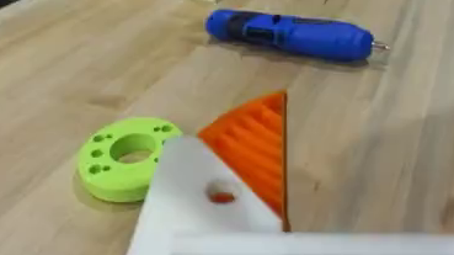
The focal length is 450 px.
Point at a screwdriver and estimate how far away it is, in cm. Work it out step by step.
Pixel: (324, 38)
Edges: (206, 22), (388, 48)
Size in pixels = √((388 − 206)² + (48 − 22)²) = 184 px
Physical size ≈ 23.0 cm
Distance = focal length × physical size / size in pixels = 450 × 23.0 / 184 = 56.2 cm
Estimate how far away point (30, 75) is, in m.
0.50
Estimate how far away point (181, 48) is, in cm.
55.8
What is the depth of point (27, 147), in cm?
40.7
